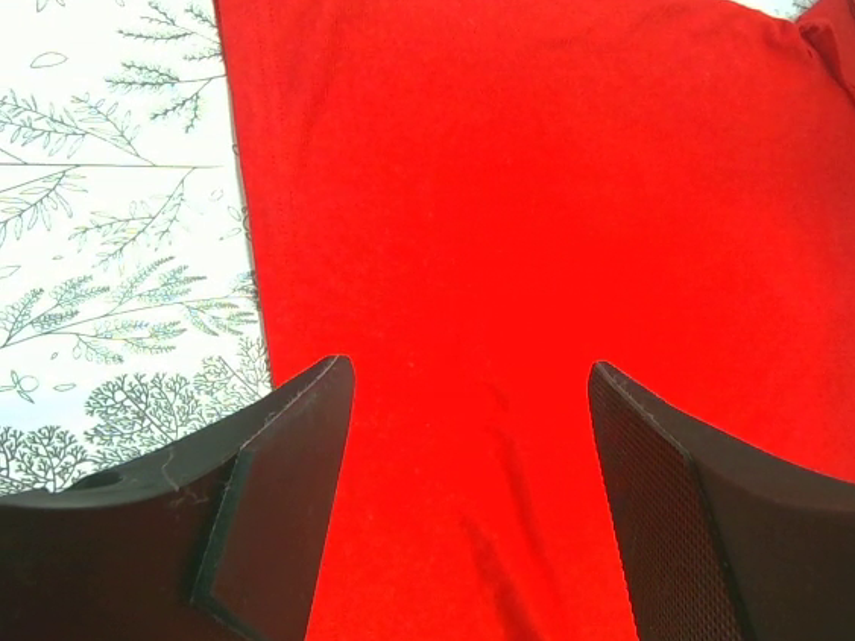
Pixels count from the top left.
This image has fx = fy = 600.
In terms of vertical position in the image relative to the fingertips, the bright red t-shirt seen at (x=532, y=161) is further up.
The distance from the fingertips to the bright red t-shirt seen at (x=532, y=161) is 7 inches.
